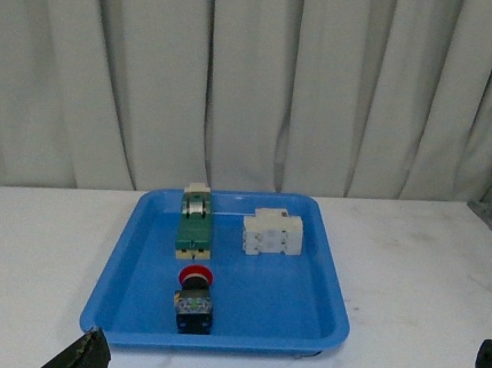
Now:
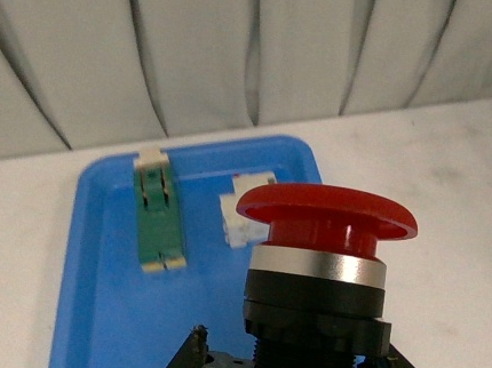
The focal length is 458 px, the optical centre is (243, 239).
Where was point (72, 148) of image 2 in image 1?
[137, 189]
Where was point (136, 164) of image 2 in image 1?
[186, 190]
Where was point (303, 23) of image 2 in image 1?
[320, 116]
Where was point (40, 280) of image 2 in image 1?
[96, 254]
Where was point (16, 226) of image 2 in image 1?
[85, 223]
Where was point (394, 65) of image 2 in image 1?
[385, 159]
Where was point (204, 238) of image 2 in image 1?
[226, 247]
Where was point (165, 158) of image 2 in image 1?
[208, 190]
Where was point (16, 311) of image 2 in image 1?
[73, 268]
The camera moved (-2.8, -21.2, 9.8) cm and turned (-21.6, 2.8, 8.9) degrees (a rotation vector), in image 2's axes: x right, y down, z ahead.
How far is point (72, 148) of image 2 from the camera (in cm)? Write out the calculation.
Same point in image 1: (137, 189)
Lens distortion: small
Corrected for the turn = (137, 189) rotated by (21.6, -2.8, -8.9) degrees = (77, 18)
Disparity in y = 18 − 148 = -130 px
Pixels from centre = 18 − 239 = -221 px
Depth = (focal length × move down − pixels from centre × move ahead) ÷ disparity = (458 × (-21.2) − (-221) × 9.8) ÷ (-130) = (-9709.6 − (-2165.8)) ÷ (-130) = -7543.8 ÷ (-130) = 58.0 cm
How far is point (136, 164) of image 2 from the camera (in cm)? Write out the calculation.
Same point in image 1: (186, 190)
Lens distortion: small
Corrected for the turn = (186, 190) rotated by (21.6, -2.8, -8.9) degrees = (132, 11)
Disparity in y = 11 − 164 = -153 px
Pixels from centre = 11 − 239 = -228 px
Depth = (focal length × move down − pixels from centre × move ahead) ÷ disparity = (458 × (-21.2) − (-228) × 9.8) ÷ (-153) = (-9709.6 − (-2234.4)) ÷ (-153) = -7475.2 ÷ (-153) = 48.9 cm
